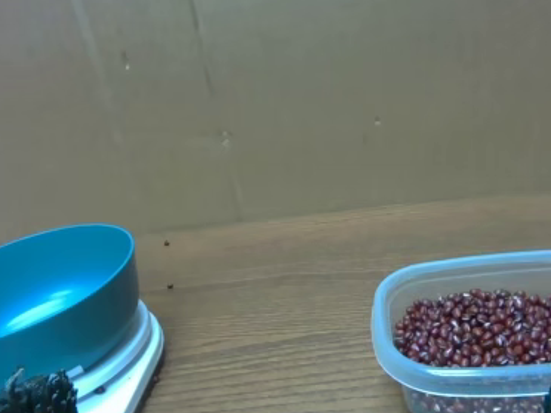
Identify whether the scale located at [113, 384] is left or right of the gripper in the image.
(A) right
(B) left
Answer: (B)
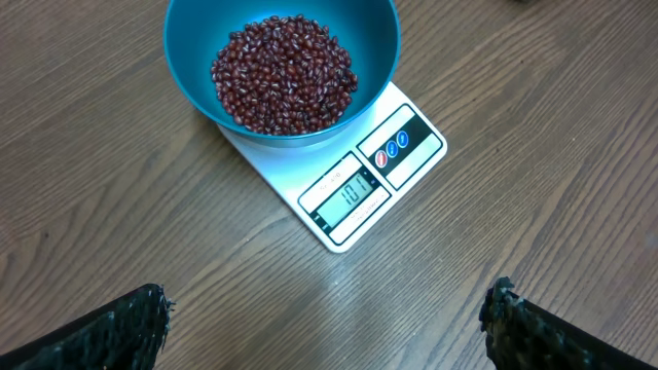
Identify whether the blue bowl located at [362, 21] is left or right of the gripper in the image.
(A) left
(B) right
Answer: (B)
